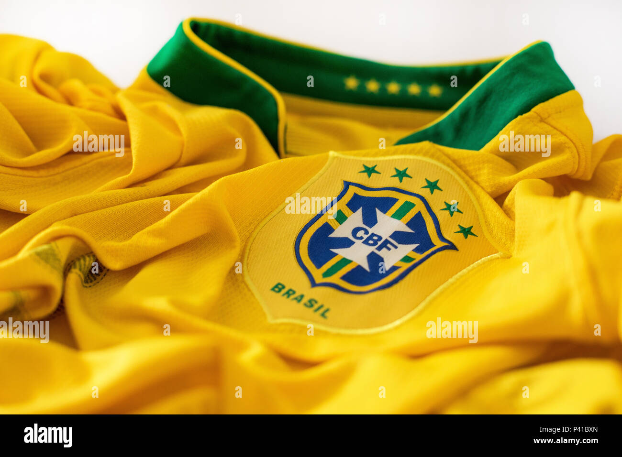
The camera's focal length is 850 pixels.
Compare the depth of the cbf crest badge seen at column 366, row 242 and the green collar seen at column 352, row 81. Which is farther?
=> the green collar
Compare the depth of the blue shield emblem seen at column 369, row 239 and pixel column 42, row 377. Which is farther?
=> the blue shield emblem seen at column 369, row 239
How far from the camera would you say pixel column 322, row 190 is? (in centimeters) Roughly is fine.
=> 31 cm
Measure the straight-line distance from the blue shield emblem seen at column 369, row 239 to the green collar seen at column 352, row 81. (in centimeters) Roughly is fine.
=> 12 cm
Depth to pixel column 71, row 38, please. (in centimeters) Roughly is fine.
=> 44 cm
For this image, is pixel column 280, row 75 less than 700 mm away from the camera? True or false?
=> true
